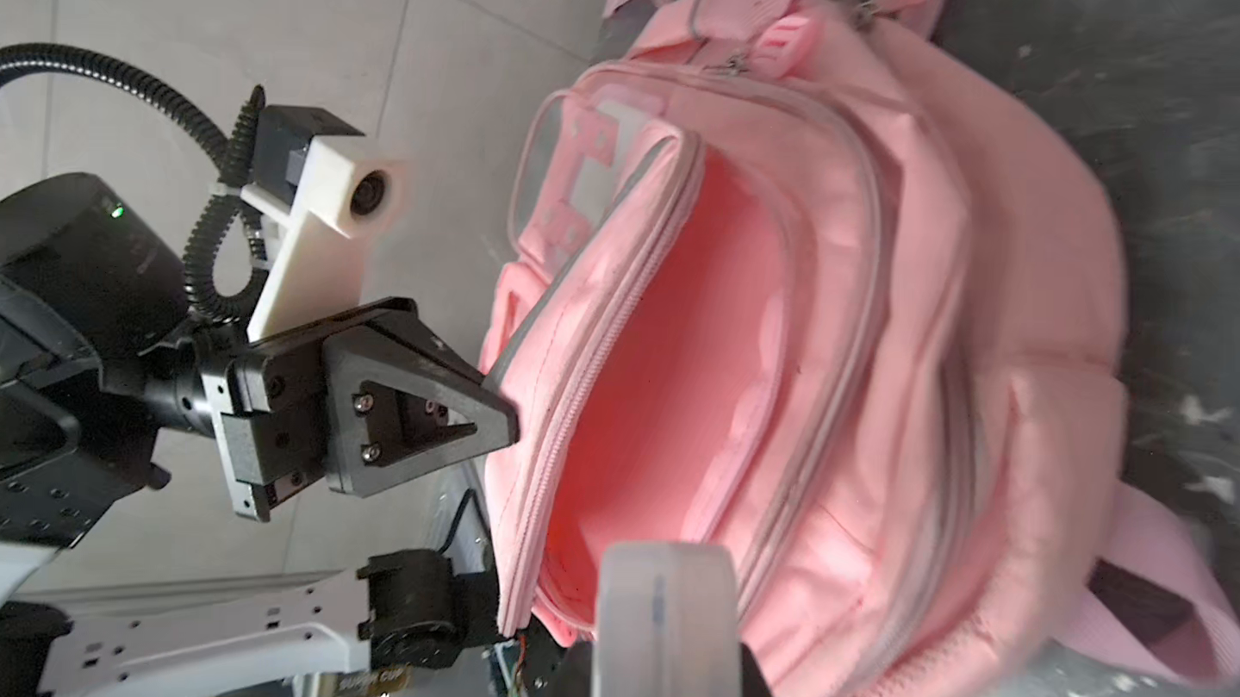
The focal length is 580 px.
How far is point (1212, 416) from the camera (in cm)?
19.8
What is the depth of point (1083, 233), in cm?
21.0
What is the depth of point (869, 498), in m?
0.19
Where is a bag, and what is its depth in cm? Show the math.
Pixel: (801, 346)
Endpoints: (523, 428), (1119, 243)
Span in the image = √((1119 - 523)² + (428 - 243)²) = 624 px
Real span ≈ 22.5 cm
Depth = focal length · real span / span in the image = 580 · 22.5 / 624 = 20.9 cm
